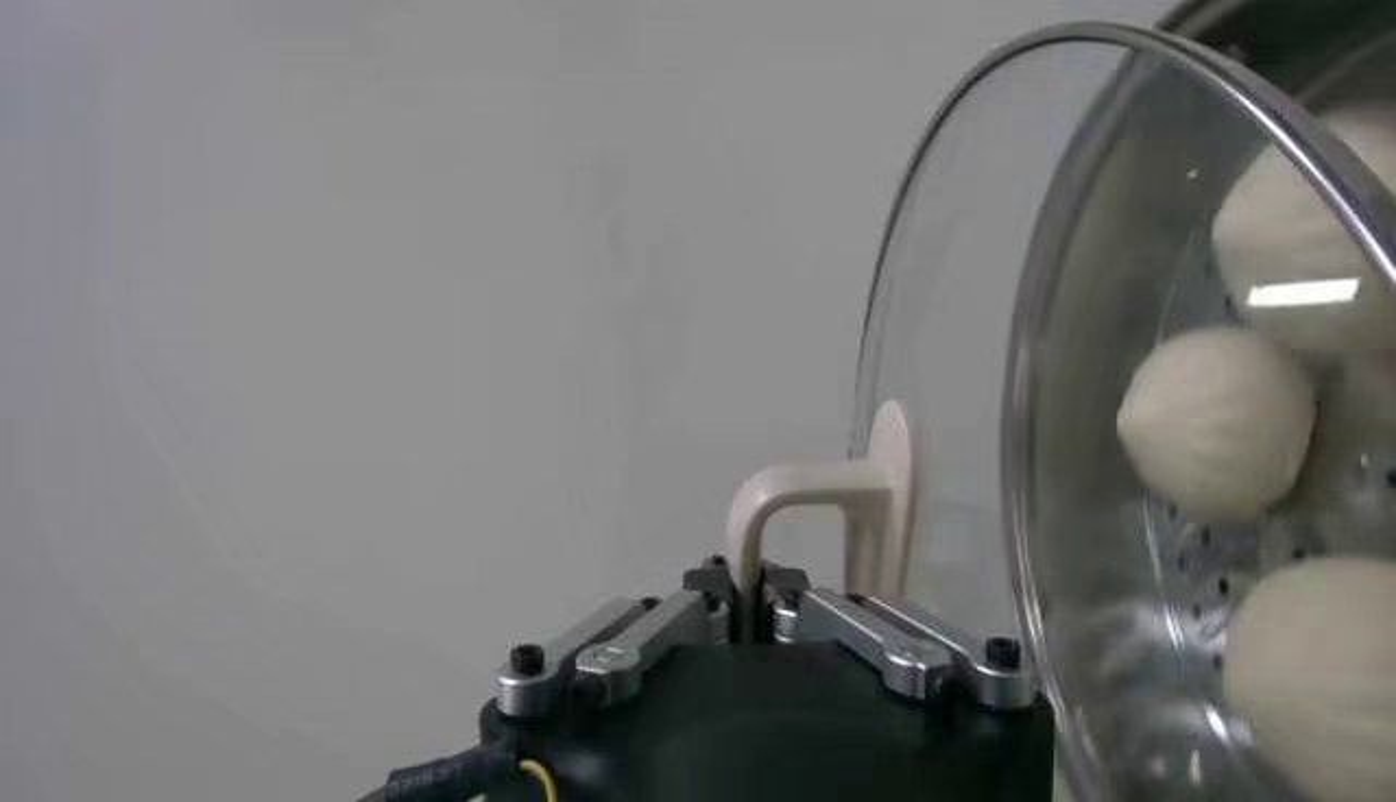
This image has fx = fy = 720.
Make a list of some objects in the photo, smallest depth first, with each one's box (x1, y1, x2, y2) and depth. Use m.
- white steamed bun: [1224, 558, 1396, 802]; 0.219 m
- white steamed bun: [1213, 98, 1396, 353]; 0.227 m
- white steamed bun: [1117, 327, 1315, 521]; 0.271 m

